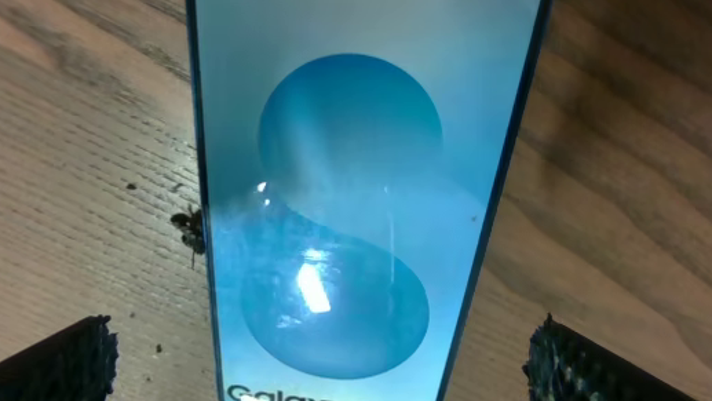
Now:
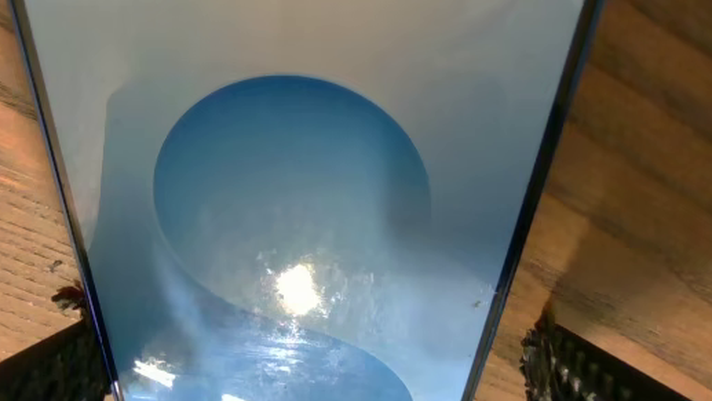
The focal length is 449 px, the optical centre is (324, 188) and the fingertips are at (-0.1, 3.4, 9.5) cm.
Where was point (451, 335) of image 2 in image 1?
[453, 244]
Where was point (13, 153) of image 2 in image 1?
[164, 103]
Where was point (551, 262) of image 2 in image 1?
[533, 199]
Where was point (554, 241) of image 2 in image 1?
[531, 181]
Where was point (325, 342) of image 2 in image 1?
[364, 247]
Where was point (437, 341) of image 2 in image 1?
[442, 249]
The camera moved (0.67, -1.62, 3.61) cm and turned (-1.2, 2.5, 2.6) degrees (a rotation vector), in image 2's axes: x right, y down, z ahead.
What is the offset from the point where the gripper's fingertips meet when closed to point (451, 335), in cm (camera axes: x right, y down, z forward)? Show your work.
Same point in image 1: (453, 244)
Lens distortion: small
Corrected for the turn = (453, 244) rotated by (1.2, -2.5, -2.6) degrees = (434, 229)
Parallax in y = 229 - 335 = -106 px
Pixels from centre = 229 - 188 = 41 px
Depth = (focal length * move down - pixels from centre * move ahead) / parallax = (449 * (-1.62) - 41 * 3.61) / (-106) = (-727.38 - 148.01) / (-106) = -875.39 / (-106) = 8.3 cm
Right of the camera = (x - centre x) * depth / focal length = (451 - 324) * 8.3 / 449 = 2.3 cm
Down from the camera = (y - centre y) * depth / focal length = (335 - 188) * 8.3 / 449 = 2.7 cm
From the fingertips = (right, down, depth) - fingertips = (2.3, 2.7, 8.3) - (-0.1, 3.4, 9.5) = (2.4, -0.7, -1.2) cm
Between the fingers? maybe
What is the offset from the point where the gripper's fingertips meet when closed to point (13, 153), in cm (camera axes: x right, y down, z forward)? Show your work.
Same point in image 1: (164, 103)
Lens distortion: small
Corrected for the turn = (164, 103) rotated by (1.2, -2.5, -2.6) degrees = (137, 100)
Parallax in x = 137 - 13 = 124 px
Pixels from centre = 137 - 324 = -187 px
Depth = (focal length * move right - pixels from centre * move ahead) / parallax = (449 * 0.67 - (-187) * 3.61) / 124 = (300.83 - (-675.07)) / 124 = 975.9 / 124 = 7.9 cm
Right of the camera = (x - centre x) * depth / focal length = (13 - 324) * 7.9 / 449 = -5.5 cm
Down from the camera = (y - centre y) * depth / focal length = (153 - 188) * 7.9 / 449 = -0.6 cm
From the fingertips = (right, down, depth) - fingertips = (-5.5, -0.6, 7.9) - (-0.1, 3.4, 9.5) = (-5.4, -4.0, -1.6) cm
Between the fingers? no
